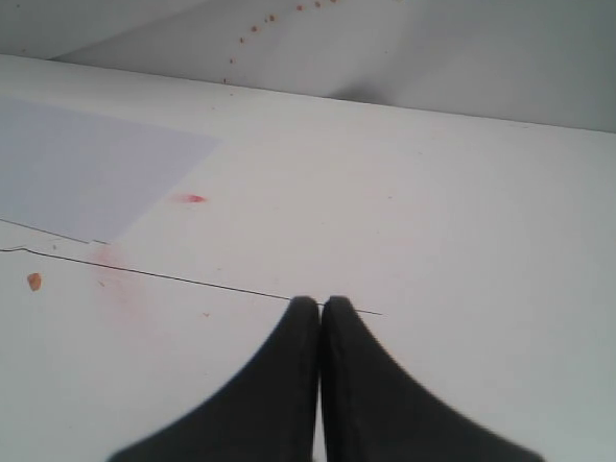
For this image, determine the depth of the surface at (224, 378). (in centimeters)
~32.9 cm.
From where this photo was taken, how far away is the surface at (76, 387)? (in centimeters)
~31.8 cm.
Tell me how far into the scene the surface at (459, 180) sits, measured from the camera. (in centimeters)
~54.7 cm.
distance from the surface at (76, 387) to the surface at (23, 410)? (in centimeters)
~2.9 cm.
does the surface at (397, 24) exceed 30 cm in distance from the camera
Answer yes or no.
Yes.
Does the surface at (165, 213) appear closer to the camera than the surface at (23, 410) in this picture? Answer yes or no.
No.
